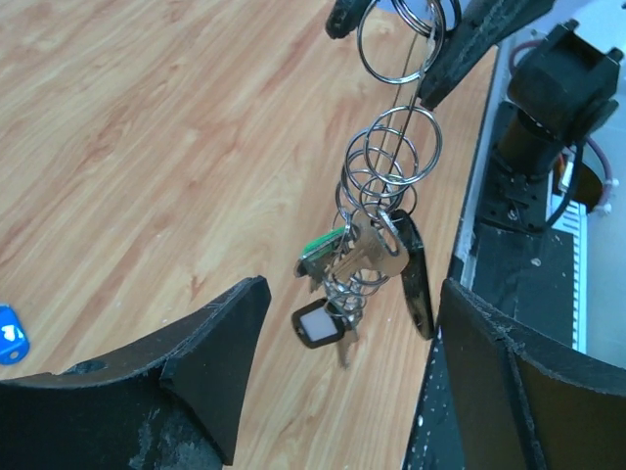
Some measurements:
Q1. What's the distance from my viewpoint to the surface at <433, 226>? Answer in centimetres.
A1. Maybe 41.5 cm.

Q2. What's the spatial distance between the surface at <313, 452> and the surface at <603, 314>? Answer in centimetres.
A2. It's about 28.8 cm.

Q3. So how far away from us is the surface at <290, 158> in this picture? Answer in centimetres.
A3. Its depth is about 45.2 cm.

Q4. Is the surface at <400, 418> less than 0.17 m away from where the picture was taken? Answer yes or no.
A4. no

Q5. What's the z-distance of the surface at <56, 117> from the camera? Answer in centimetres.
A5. 46.2 cm.

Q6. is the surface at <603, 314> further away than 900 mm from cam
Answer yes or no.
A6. no

